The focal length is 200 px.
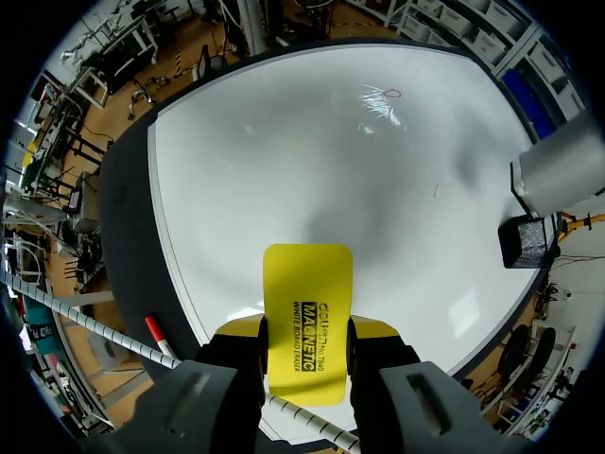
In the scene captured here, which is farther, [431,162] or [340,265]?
[431,162]

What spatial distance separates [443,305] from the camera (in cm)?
19.8

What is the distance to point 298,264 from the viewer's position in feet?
0.327

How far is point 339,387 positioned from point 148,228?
0.281 m

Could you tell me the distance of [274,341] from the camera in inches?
3.63

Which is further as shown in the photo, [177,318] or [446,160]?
[446,160]

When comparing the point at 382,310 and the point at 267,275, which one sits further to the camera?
the point at 382,310

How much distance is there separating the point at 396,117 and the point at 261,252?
252 millimetres

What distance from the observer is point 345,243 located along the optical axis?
0.207m

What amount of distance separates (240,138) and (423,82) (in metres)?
0.335

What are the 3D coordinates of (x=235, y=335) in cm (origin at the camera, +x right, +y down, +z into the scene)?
(-3.1, 4.5, 7.5)

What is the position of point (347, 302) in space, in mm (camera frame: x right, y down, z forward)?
(20, 36, 96)

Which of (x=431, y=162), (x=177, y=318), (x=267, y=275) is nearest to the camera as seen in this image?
(x=267, y=275)

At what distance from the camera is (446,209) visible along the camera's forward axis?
0.697ft

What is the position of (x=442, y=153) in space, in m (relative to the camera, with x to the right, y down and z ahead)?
(0.194, -0.112, 0.222)

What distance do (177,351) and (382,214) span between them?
32.1 centimetres

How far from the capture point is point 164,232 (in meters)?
0.208

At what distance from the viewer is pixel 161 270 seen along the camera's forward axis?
0.204 metres

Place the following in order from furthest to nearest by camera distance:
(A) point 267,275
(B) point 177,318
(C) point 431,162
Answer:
(C) point 431,162, (B) point 177,318, (A) point 267,275

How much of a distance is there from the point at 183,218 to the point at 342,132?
222mm

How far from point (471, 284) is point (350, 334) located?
23.8 centimetres

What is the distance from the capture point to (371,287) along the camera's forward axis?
20.2 cm

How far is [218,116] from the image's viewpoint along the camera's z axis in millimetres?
227
